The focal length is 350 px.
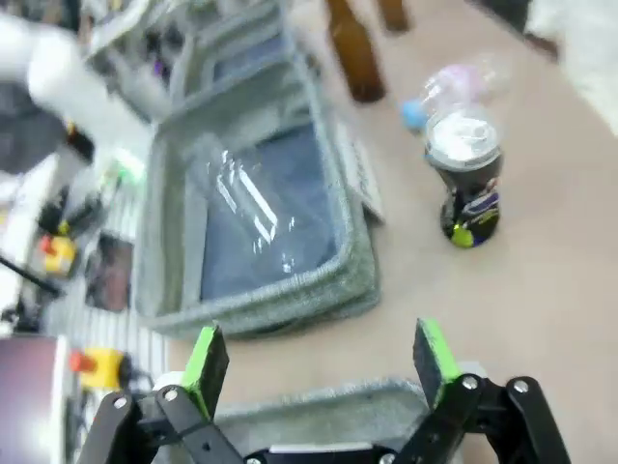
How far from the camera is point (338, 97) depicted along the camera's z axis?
0.47 metres

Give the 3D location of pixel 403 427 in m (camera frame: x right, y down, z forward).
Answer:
(0.072, 0.144, 0.236)

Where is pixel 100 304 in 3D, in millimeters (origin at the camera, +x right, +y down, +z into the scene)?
(-335, 104, 488)

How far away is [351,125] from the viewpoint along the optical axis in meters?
0.44

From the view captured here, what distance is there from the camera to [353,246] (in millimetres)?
242

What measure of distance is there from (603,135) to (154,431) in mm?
489

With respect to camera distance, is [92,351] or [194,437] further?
[92,351]

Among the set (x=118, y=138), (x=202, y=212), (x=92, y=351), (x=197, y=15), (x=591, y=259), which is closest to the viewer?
(x=591, y=259)

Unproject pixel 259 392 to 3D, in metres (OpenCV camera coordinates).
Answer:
(-0.047, 0.143, 0.304)

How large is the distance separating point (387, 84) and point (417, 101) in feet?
0.32

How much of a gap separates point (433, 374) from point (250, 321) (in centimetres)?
19.2

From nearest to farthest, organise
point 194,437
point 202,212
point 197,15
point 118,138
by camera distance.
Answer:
point 194,437, point 202,212, point 118,138, point 197,15

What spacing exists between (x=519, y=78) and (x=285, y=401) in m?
0.48

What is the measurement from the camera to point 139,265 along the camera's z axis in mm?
329

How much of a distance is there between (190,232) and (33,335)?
514 mm

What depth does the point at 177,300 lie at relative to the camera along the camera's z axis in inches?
13.85

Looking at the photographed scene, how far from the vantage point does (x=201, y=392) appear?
10.3 centimetres

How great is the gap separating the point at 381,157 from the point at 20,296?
0.81m

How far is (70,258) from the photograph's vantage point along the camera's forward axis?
0.67m

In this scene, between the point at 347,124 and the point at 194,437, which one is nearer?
the point at 194,437

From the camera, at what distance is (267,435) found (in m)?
0.27

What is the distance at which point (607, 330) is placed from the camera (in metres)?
0.22

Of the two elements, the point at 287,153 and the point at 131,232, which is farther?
the point at 131,232
